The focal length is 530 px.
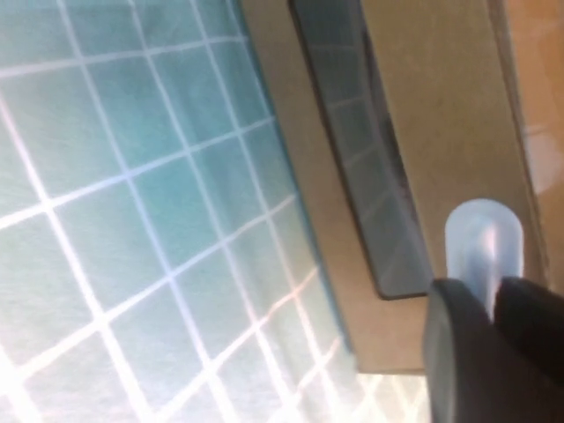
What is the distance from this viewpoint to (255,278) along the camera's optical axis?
0.294 m

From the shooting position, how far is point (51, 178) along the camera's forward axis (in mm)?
210

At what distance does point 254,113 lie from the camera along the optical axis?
32.1 cm

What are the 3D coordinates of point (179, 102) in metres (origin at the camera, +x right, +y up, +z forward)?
(-0.049, 0.059, 0.273)

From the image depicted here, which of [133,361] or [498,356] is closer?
[498,356]

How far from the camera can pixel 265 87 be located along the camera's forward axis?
1.093 feet

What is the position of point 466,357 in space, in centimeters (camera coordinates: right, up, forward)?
(2.9, -2.1, 8.2)

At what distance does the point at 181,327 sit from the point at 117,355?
36mm

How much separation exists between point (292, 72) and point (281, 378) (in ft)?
0.568

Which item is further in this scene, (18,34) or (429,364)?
(18,34)

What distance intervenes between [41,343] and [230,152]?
14.4 centimetres

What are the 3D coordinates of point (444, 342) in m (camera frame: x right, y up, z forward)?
(0.032, -0.024, 0.101)

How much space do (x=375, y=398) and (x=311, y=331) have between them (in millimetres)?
85

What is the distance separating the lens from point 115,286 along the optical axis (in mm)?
224

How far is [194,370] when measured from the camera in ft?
0.815

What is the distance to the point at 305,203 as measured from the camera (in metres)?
0.331

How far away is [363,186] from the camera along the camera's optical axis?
1.019ft

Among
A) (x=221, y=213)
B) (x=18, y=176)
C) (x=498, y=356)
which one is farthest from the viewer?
(x=221, y=213)

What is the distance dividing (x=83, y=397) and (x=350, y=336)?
0.612 feet

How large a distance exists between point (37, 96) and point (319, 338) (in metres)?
0.210

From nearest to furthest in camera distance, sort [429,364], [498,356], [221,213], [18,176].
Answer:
[498,356], [429,364], [18,176], [221,213]

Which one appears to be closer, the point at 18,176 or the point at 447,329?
the point at 447,329

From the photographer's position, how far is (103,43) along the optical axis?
0.791ft
